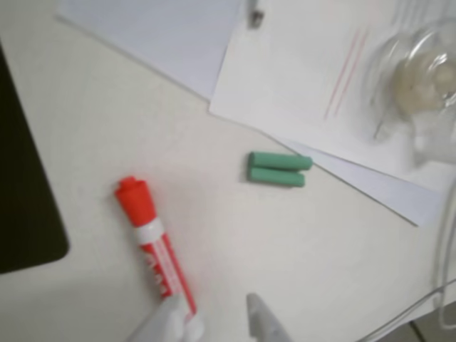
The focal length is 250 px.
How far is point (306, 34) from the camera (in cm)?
16.3
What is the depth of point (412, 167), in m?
0.205
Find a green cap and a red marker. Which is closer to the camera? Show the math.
Green cap: at (258, 159), depth ~ 16.7 cm
Red marker: at (133, 196), depth ~ 14.5 cm
Comparison: 14.5 < 16.7
Answer: red marker
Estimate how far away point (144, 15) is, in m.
0.139
